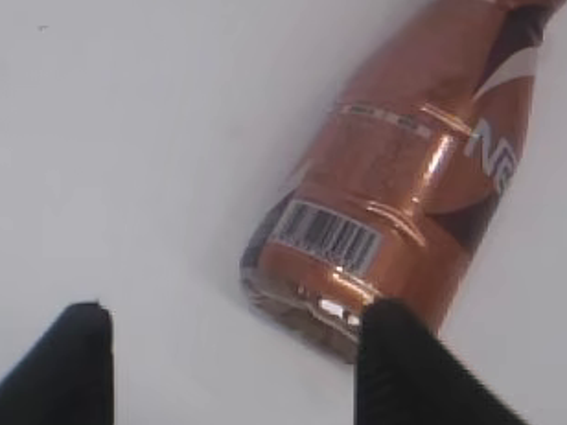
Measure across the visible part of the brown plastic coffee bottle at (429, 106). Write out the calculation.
Real span ≈ 5.1 cm
Opposite edges: (365, 66), (518, 161)
Span in the image = √((518 − 365)² + (161 − 66)²) = 180 px
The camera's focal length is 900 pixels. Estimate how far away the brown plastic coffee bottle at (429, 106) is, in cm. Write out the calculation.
Depth = focal length × real span / span in the image = 900 × 5.1 / 180 = 25.5 cm
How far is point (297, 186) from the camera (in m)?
0.252
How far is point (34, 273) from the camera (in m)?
0.282
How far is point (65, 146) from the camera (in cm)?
29.6
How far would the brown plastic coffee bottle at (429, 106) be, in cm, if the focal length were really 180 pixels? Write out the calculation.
Depth = focal length × real span / span in the image = 180 × 5.1 / 180 = 5.1 cm
